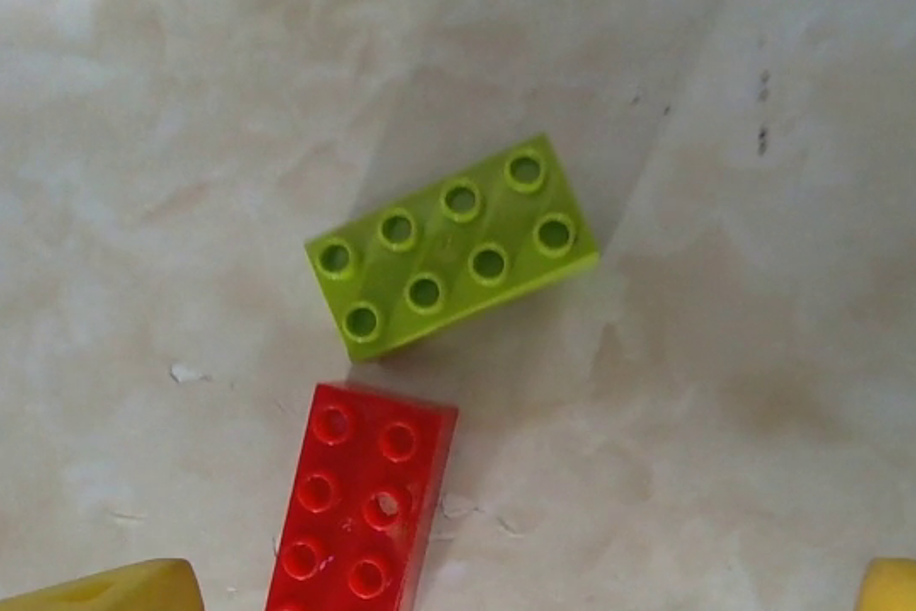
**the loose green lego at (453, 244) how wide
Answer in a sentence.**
The estimated width of the loose green lego at (453, 244) is 32 mm.

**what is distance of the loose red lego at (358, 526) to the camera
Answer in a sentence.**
The camera sees the loose red lego at (358, 526) at a depth of 157 mm.

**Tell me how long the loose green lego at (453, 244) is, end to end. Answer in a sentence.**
Judging from the image, the loose green lego at (453, 244) is about 62 mm long.

